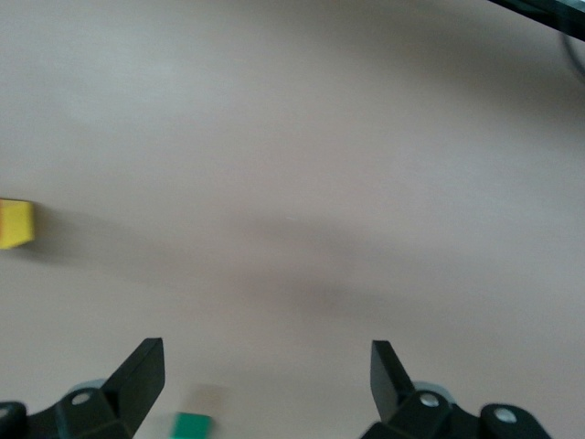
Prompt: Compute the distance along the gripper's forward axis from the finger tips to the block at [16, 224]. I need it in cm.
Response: roughly 26.9 cm

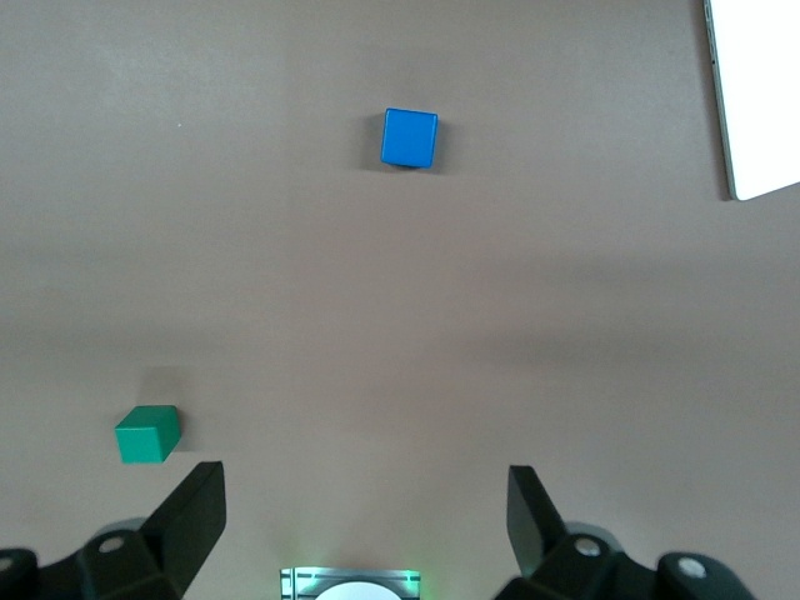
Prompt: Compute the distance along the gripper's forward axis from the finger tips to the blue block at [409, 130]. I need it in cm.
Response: roughly 31.5 cm

